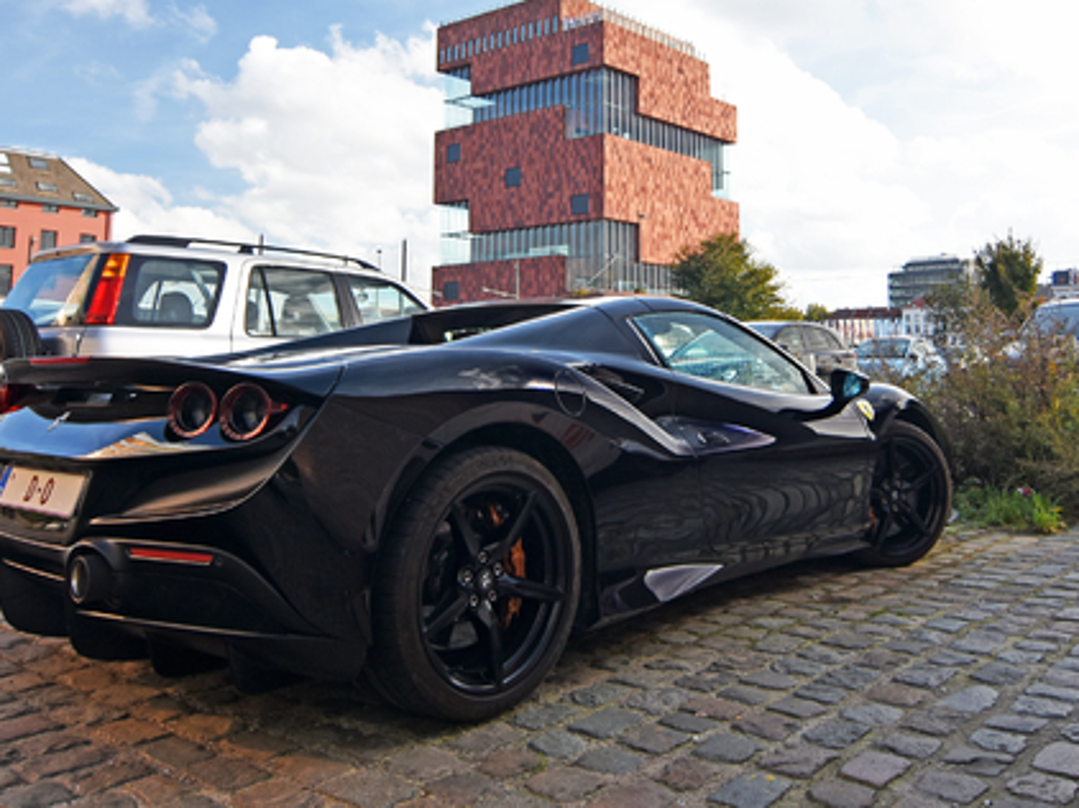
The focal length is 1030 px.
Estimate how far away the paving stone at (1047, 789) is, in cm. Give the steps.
Opposite edges: (1009, 780), (1073, 797)
Real span ≈ 15.4 cm
Apparent span = sqrt((1073 - 1009)^2 + (797 - 780)^2) = 66 px
Depth = focal length * real span / apparent span = 1030 * 15.4 / 66 = 240.3 cm
